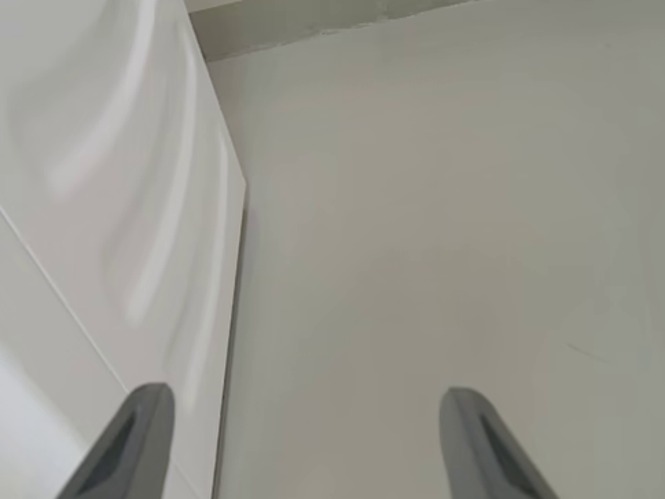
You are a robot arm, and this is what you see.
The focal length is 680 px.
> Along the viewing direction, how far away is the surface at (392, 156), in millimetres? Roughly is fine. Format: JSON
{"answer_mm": 590}
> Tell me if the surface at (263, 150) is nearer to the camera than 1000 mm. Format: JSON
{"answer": true}
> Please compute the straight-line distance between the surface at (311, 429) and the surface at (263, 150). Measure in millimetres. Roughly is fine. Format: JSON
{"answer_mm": 296}
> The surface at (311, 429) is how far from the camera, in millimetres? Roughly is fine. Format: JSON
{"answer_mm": 426}
